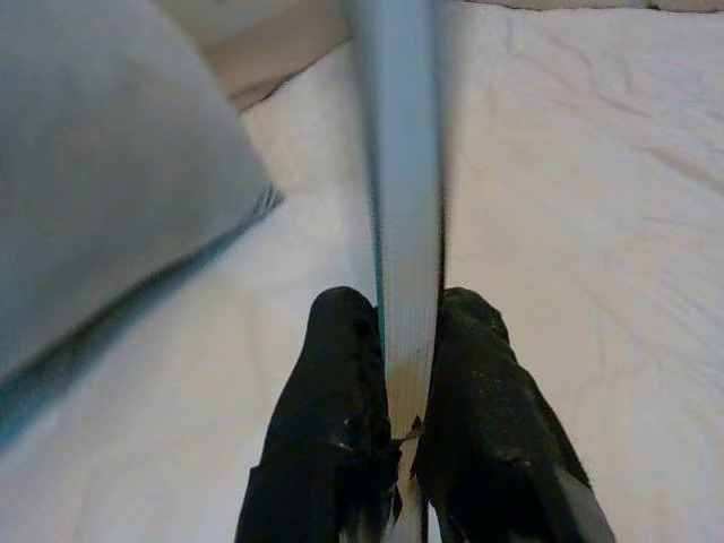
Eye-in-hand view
1. Please tell me the depth of pixel (399, 362) as seen from the camera.
0.070 m.
2. Which is closer: the thin teal-covered book at (405, 225), pixel (131, 378)?
the thin teal-covered book at (405, 225)
3. I'm trying to figure out if pixel (250, 82) or pixel (682, 429) is closer to the camera. Which?
Pixel (682, 429) is the nearer one.
4. In the actual world, the thin teal-covered book at (405, 225) is how far from pixel (399, 362)?
It comes to 0.021 m.
5. Pixel (131, 378) and pixel (250, 82): distance?
Looks like 0.372 m.
6. Which is the closer of the two, pixel (546, 256) or pixel (80, 468)?
Pixel (80, 468) is closest.
